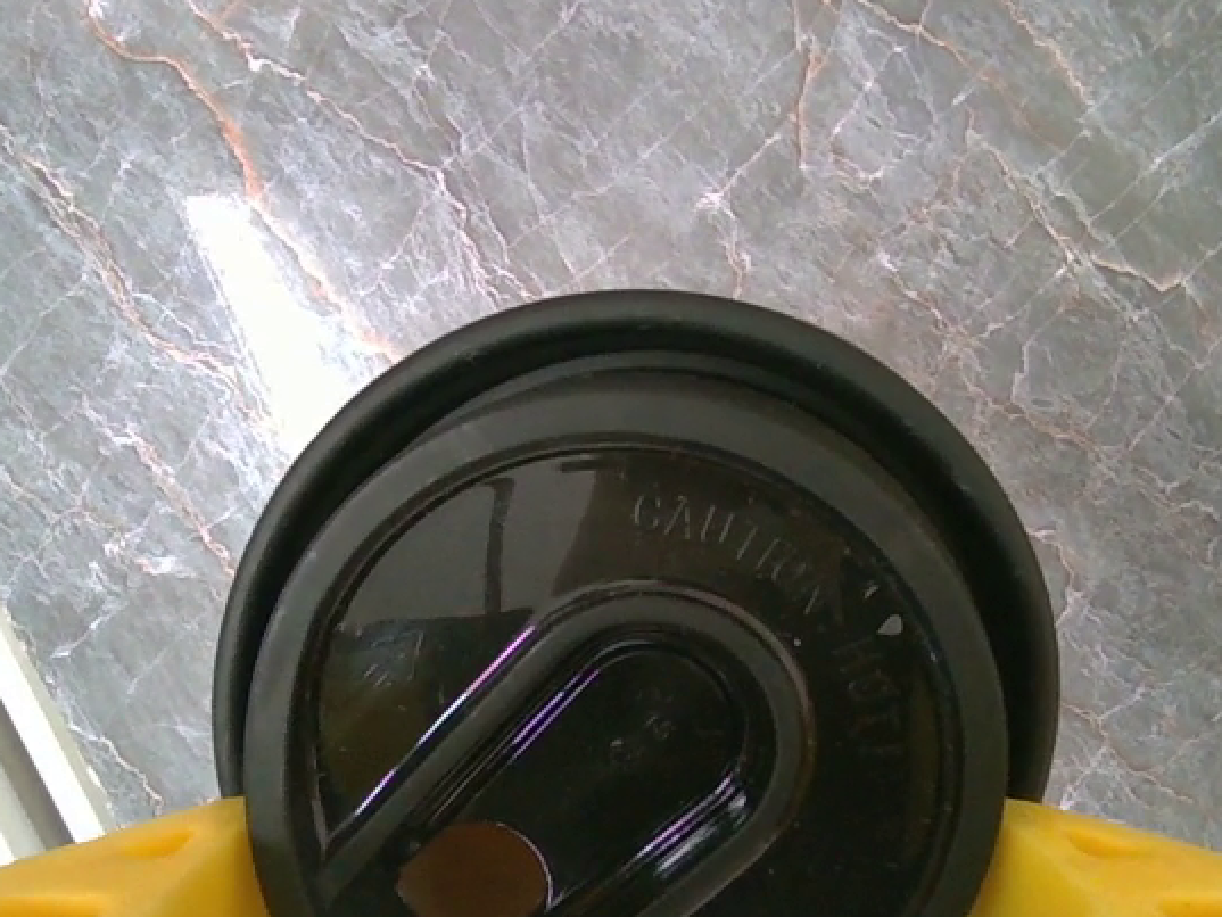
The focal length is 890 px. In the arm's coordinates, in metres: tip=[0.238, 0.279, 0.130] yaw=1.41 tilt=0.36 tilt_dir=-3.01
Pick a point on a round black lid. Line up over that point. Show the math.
Round black lid: at (629, 686)
Where the gripper would land: (629, 841)
Gap right in the image ≈ 0.000 m
Gap up in the image ≈ 0.018 m
Image right, in the arm's axes = (cos(yaw), sin(yaw)) = (cos(1.41), sin(1.41)) = (0.160, 0.987)
Image up, in the arm's axes = (-sin(yaw), cos(yaw)) = (-0.987, 0.160)
Move = gap right × image right + gap up × image up = 0.000 × (0.160, 0.987) + 0.018 × (-0.987, 0.160) = (-0.018, 0.003) m
Goal = tip + move = (0.238, 0.279) + (-0.018, 0.003) = (0.220, 0.282) m
Distance to move = √((-0.018)² + 0.003²) = 0.018 m
Already lined up (within 0.02 m)? 0.018 < 0.02, so yes
